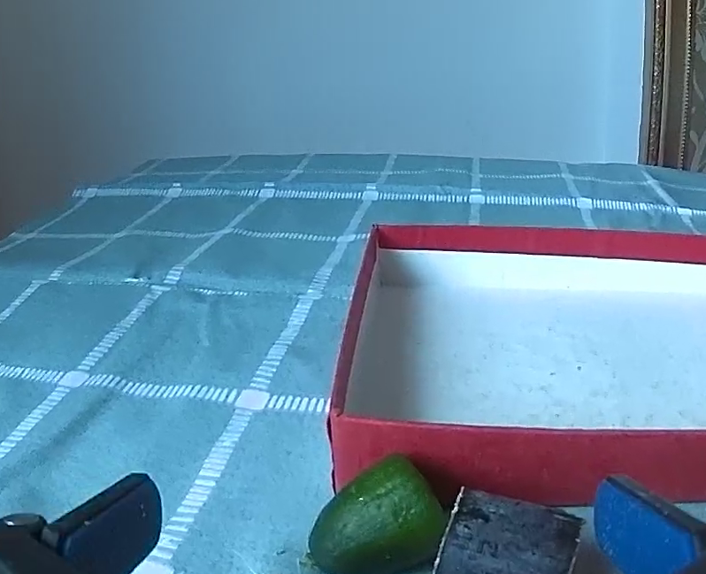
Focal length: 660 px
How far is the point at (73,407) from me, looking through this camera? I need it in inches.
10.4 inches
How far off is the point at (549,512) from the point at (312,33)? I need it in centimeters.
79.7 centimeters
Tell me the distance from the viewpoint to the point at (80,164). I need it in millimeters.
877 millimeters
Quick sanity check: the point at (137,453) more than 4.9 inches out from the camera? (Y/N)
Y
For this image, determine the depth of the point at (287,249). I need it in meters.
0.437 meters
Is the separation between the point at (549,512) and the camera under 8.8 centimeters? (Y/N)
N
